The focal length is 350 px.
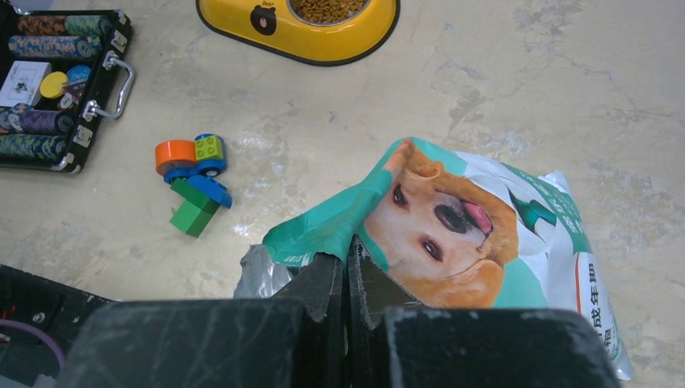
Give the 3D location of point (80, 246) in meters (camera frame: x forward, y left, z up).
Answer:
(0.520, 0.404, -0.071)

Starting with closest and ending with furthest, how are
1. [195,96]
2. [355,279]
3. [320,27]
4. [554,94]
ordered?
[355,279], [554,94], [320,27], [195,96]

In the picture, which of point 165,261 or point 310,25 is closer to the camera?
point 165,261

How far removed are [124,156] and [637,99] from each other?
0.758 meters

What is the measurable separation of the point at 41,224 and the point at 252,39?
0.444 m

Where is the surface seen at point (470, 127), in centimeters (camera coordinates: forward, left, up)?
(48.9, -17.0, 10.0)

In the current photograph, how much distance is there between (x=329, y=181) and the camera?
0.495m

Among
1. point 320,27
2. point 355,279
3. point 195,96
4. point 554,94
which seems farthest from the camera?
point 195,96

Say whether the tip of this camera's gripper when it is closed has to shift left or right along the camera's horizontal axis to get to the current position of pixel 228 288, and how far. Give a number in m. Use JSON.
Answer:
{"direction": "left", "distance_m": 0.161}

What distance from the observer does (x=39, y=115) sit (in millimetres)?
548

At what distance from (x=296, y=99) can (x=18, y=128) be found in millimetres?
447

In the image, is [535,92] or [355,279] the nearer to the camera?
[355,279]

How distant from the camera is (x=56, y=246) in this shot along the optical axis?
526mm

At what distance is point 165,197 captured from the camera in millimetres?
524

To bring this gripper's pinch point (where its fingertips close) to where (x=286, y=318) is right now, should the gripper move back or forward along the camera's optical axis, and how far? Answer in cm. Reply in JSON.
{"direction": "back", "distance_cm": 11.2}

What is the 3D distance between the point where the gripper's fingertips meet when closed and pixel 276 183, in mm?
374

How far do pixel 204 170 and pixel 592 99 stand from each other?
0.551 metres

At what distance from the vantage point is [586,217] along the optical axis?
43.3cm

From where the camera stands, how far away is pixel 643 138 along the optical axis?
1.482 feet

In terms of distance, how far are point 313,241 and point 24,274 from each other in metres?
0.609

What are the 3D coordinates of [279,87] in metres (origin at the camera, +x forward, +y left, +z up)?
(0.554, 0.111, 0.176)

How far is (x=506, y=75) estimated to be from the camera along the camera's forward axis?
50.6 centimetres

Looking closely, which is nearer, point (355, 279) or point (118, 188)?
point (355, 279)

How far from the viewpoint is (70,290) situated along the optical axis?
0.497m

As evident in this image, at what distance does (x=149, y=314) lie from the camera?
0.110 feet

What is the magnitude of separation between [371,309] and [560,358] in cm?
4.7

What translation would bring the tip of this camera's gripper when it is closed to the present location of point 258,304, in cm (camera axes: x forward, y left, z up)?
(-11.3, 0.7, 1.6)
